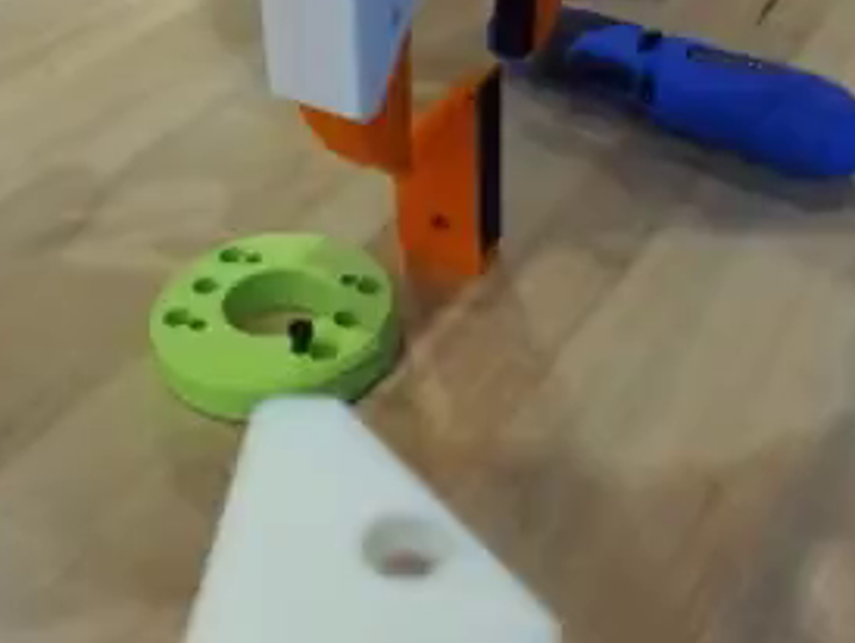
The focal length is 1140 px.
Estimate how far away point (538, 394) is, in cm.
41.1
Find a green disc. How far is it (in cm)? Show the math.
Location: (260, 341)
Endpoints: (151, 343), (391, 303)
Apparent span = sqrt((391 - 151)^2 + (343 - 303)^2) = 243 px
Actual span: about 8.5 cm
Distance from the camera = focal length * actual span / apparent span = 1140 * 8.5 / 243 = 39.9 cm
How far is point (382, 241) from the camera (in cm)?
48.0
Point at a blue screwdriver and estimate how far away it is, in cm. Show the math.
Location: (766, 110)
Endpoints: (718, 148), (748, 56)
Apparent span = sqrt((748 - 718)^2 + (148 - 56)^2) = 97 px
Actual span: about 4.4 cm
Distance from the camera = focal length * actual span / apparent span = 1140 * 4.4 / 97 = 51.7 cm
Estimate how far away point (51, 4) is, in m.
0.649
